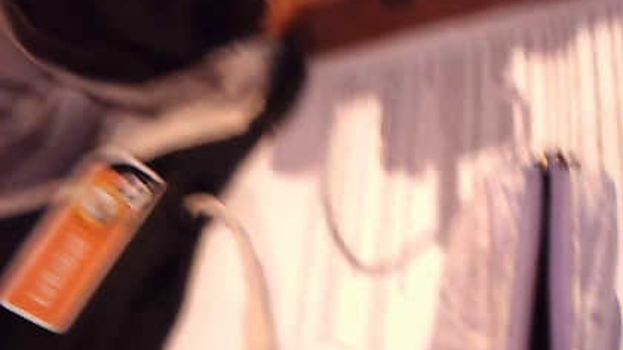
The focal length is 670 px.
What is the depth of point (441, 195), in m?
0.311
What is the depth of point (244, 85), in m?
0.370
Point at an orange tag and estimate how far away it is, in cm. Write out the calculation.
Position in the image: (77, 242)
Endpoints: (24, 318), (136, 159)
Span in the image = √((136 - 24)² + (318 - 159)²) = 194 px
True span ≈ 10.2 cm
Depth = focal length · true span / span in the image = 670 · 10.2 / 194 = 35.2 cm
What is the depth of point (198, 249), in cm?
34.9
